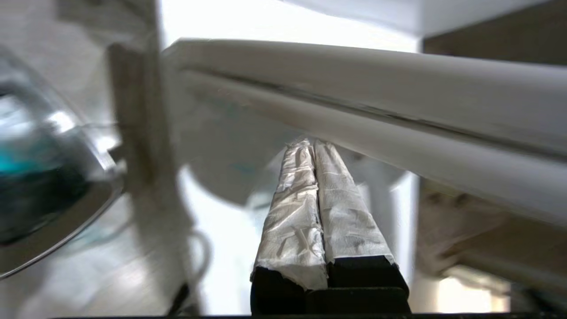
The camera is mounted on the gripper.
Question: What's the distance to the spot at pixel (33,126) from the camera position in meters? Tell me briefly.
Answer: 0.403 meters, roughly.

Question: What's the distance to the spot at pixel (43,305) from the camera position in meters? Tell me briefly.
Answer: 0.552 meters, roughly.

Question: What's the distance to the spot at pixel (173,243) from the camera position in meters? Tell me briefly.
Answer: 0.679 meters, roughly.

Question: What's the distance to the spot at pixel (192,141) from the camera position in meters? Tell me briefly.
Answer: 0.292 meters, roughly.

